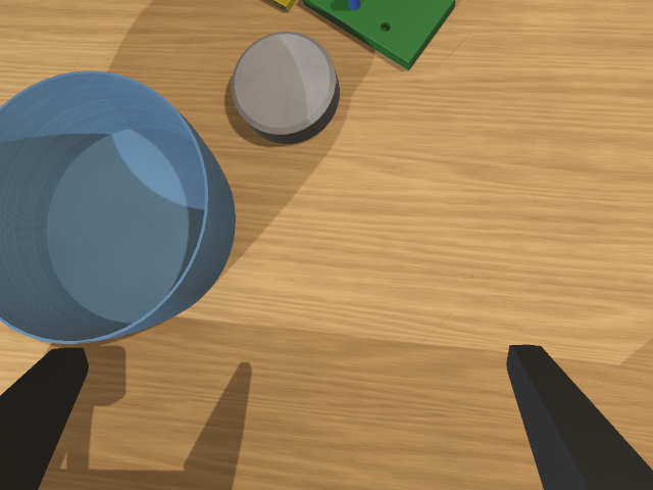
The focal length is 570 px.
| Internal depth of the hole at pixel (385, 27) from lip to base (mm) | 8 |
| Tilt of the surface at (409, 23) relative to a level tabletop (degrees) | 0 |
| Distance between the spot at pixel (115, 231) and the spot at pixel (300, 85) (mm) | 201 |
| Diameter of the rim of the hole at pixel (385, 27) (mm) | 8 |
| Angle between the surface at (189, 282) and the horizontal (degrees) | 87 |
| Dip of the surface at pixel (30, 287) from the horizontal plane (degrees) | 83 |
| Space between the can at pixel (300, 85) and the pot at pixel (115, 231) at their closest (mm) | 36 |
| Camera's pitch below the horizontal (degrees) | 79 |
